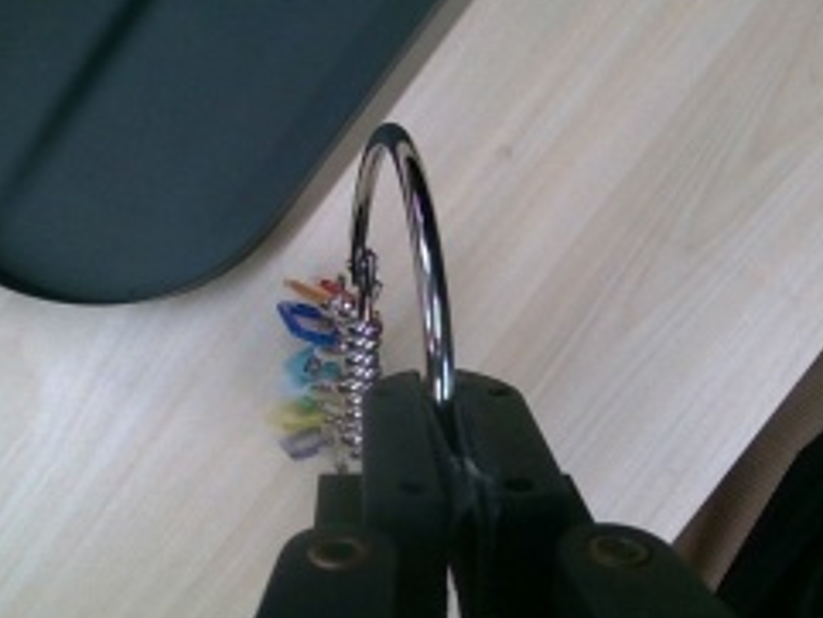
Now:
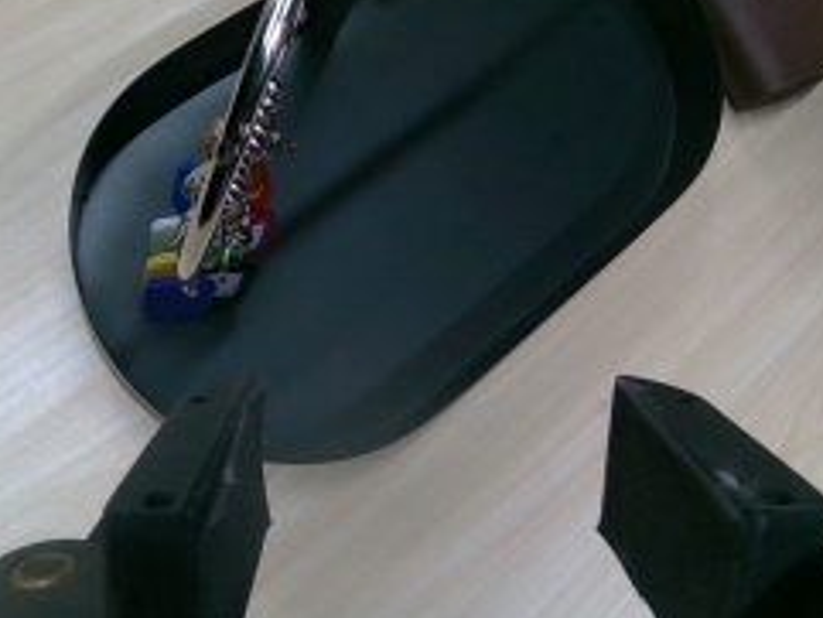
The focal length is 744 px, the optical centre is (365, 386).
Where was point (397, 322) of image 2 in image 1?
[243, 124]
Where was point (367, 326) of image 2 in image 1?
[210, 137]
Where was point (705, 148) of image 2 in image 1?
out of view
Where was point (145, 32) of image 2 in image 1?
out of view
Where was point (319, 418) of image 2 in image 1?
[185, 246]
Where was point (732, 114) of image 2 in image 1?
out of view
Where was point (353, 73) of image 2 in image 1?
out of view
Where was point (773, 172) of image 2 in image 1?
out of view
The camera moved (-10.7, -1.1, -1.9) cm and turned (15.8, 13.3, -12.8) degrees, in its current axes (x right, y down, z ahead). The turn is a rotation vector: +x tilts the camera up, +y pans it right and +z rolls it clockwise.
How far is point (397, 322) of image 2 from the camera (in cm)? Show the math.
Same point in image 1: (243, 124)
Lens distortion: small
Without the rotation = (243, 124) rotated by (-15.8, -13.3, 12.8) degrees = (109, 291)
Disparity in x = 109 − 397 = -288 px
Pixels from centre = 109 − 365 = -256 px
Depth = (focal length × move right − pixels from centre × move ahead) / disparity = (744 × (-10.7) − (-256) × (-1.9)) / (-288) = (-7960.8 − 486.4) / (-288) = -8447.2 / (-288) = 29.3 cm
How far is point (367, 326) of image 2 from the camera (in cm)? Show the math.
Same point in image 1: (210, 137)
Lens distortion: small
Without the rotation = (210, 137) rotated by (-15.8, -13.3, 12.8) degrees = (72, 293)
Disparity in x = 72 − 367 = -295 px
Pixels from centre = 72 − 365 = -293 px
Depth = (focal length × move right − pixels from centre × move ahead) / disparity = (744 × (-10.7) − (-293) × (-1.9)) / (-295) = (-7960.8 − 556.7) / (-295) = -8517.5 / (-295) = 28.9 cm
